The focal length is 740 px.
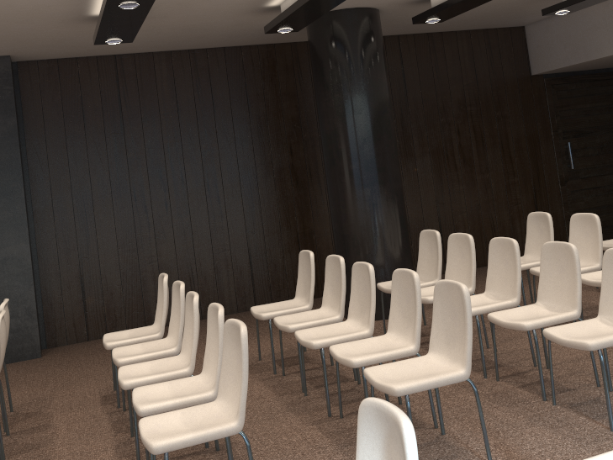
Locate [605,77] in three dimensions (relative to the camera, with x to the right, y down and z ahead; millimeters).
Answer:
(4301, -2179, 10483)

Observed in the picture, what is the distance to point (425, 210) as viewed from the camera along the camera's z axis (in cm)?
962

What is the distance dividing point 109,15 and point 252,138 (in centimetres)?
362

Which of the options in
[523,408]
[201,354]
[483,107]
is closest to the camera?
[523,408]

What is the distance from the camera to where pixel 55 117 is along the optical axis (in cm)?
805

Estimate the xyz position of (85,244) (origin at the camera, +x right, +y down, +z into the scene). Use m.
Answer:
(-2.46, 0.15, 8.24)

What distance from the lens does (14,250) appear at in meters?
7.64

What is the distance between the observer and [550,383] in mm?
5110

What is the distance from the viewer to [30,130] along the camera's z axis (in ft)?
26.2

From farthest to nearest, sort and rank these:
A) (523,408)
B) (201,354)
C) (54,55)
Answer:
(54,55), (201,354), (523,408)

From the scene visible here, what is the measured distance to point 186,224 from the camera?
8.61 meters

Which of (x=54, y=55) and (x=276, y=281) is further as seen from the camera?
(x=276, y=281)

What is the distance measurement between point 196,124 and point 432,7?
3.08 m

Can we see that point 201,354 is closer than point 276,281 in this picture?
Yes

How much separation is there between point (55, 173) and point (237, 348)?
5025 millimetres

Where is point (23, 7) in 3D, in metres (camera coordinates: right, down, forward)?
(-2.26, -1.76, 5.63)

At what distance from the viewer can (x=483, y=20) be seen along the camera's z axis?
9.11 metres

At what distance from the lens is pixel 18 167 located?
760 cm

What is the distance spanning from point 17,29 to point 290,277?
4.29 meters

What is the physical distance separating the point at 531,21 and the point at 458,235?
473cm

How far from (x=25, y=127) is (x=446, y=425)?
18.5ft

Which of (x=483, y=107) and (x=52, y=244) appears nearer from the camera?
(x=52, y=244)

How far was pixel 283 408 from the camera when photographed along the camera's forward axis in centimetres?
527
